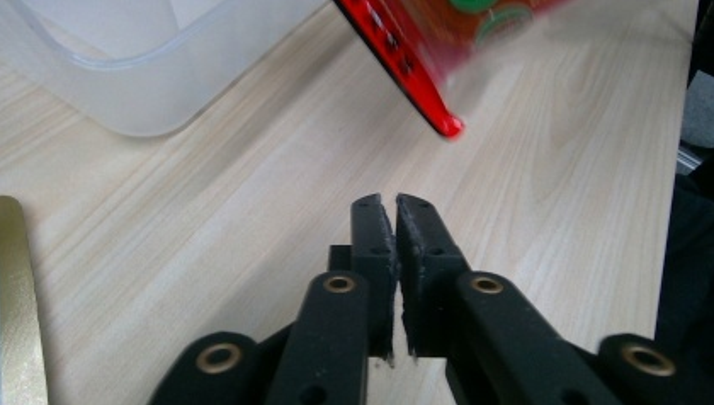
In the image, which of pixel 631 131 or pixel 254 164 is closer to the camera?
pixel 254 164

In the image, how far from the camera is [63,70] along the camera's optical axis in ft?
0.398

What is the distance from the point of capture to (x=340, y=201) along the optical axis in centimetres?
16.8

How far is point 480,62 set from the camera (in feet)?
0.755

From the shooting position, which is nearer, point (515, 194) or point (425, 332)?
point (425, 332)

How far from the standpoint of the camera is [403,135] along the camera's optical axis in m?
0.192

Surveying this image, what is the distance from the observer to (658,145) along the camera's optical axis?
0.735ft

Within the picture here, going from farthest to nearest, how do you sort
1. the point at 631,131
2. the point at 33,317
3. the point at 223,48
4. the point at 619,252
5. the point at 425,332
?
the point at 631,131, the point at 619,252, the point at 223,48, the point at 33,317, the point at 425,332

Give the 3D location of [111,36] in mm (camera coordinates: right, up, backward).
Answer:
(-123, 83, -184)

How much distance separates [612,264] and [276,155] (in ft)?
0.559

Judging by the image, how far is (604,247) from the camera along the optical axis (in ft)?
0.597

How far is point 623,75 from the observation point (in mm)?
251

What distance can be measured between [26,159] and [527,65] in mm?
270

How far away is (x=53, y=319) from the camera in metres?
0.127

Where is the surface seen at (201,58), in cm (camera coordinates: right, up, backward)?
(-6.1, 5.7, -14.5)

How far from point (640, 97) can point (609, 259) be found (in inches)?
5.22

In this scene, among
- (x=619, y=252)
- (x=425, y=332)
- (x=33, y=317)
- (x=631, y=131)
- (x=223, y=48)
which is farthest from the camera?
(x=631, y=131)

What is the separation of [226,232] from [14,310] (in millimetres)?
72

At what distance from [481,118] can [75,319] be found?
0.207m

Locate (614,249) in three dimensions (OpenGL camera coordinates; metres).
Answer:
(0.128, -0.023, -0.182)

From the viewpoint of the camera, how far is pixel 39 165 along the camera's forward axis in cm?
15.0

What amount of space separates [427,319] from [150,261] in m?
0.116

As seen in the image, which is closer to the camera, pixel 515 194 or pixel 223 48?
pixel 223 48
